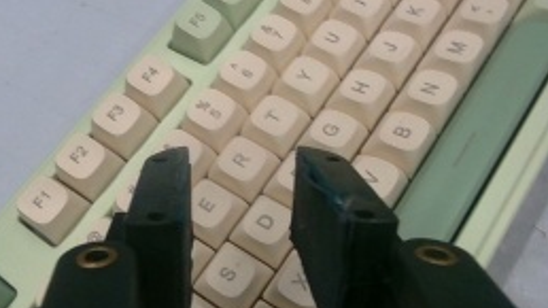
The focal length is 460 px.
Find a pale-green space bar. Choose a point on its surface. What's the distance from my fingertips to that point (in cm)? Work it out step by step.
Where the fingertips would meet: pixel (239, 197), depth ~ 10.8 cm
Pale-green space bar: pixel (461, 162), depth ~ 13.5 cm
Ahead = object depth - fingertip depth = 13.5 - 10.8 = 2.7 cm
Right of the fingertips ~ 6.7 cm
Down from the fingertips ~ -1.2 cm
Distance = sqrt(ahead**2 + right**2 + down**2) = sqrt(2.7**2 + 6.7**2 + (-1.2)**2) = 7.3 cm
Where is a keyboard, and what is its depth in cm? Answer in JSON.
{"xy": [415, 66], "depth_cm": 15.7}
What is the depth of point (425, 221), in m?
0.131
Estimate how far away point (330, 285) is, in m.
0.087
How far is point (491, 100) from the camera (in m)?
0.142
